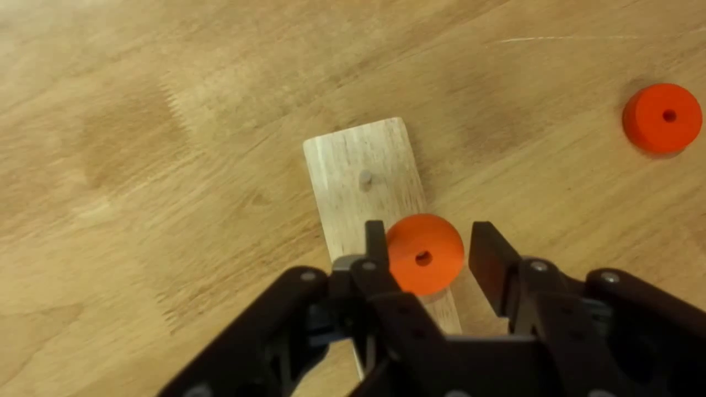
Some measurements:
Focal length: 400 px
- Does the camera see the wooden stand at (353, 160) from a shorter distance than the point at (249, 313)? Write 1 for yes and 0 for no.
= 0
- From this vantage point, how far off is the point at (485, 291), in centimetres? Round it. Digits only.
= 15
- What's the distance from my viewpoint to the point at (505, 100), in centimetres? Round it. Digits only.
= 22
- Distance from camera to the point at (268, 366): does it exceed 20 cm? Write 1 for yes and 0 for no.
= 0
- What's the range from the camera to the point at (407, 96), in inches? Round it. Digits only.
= 9
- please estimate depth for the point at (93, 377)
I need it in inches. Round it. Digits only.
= 8
